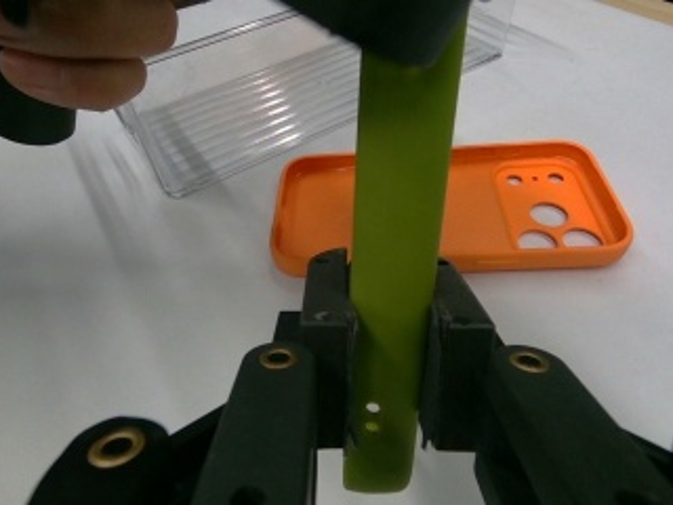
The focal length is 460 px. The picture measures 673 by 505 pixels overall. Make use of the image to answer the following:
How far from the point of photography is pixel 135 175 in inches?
10.22

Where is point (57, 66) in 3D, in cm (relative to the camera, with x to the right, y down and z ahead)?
(-7.3, -4.9, 11.9)

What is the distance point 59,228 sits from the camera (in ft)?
0.775

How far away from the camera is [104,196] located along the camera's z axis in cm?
25.0

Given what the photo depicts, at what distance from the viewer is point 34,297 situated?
20.7cm

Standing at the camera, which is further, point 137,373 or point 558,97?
point 558,97

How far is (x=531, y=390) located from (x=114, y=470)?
0.172ft

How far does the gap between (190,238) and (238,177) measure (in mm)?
48

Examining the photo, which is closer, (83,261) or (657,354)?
(657,354)

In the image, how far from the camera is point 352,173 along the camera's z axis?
243 mm

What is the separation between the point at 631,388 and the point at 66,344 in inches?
8.60

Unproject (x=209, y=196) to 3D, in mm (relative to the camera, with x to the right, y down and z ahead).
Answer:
(-68, -30, 243)

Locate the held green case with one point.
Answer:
[396,211]

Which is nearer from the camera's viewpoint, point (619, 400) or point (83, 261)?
point (619, 400)

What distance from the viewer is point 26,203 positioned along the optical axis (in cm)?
25.2

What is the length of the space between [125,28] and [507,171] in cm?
18.6

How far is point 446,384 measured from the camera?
7.1 centimetres

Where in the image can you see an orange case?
(455, 211)

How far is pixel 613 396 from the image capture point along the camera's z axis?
158 millimetres
